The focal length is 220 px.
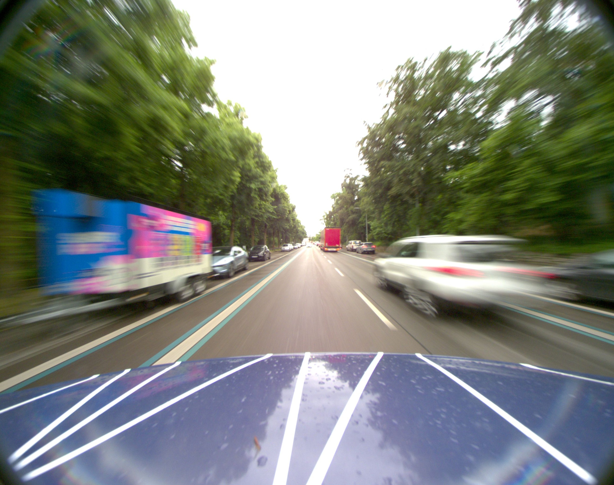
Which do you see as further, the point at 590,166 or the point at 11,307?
the point at 590,166

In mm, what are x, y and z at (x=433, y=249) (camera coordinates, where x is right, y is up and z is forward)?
(2533, -103, 4368)

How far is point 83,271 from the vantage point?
4.50 metres

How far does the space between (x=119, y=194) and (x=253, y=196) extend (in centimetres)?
925

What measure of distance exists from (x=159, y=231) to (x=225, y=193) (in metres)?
10.0

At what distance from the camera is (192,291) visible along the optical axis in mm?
6387

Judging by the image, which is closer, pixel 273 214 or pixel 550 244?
pixel 550 244

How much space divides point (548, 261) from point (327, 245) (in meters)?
30.6

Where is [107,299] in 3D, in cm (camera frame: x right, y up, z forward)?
(-416, -113, 446)

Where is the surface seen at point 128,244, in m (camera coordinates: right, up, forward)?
(-3.75, 0.01, 4.49)

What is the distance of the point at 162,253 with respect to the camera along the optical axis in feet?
18.1

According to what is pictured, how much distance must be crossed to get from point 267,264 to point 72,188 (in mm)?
12412

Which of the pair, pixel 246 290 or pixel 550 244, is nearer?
pixel 246 290

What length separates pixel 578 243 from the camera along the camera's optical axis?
10.4 m

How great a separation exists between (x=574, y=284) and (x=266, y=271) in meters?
11.9

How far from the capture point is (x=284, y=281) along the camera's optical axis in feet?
31.3

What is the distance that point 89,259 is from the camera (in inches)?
177

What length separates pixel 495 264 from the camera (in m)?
2.96

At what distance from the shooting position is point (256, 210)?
2641 cm

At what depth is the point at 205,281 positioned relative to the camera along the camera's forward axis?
7370 mm

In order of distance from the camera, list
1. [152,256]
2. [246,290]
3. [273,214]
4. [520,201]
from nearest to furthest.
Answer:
[152,256], [246,290], [520,201], [273,214]

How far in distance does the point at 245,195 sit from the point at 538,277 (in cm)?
2498

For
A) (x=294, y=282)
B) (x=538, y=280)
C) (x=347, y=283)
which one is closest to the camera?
(x=538, y=280)
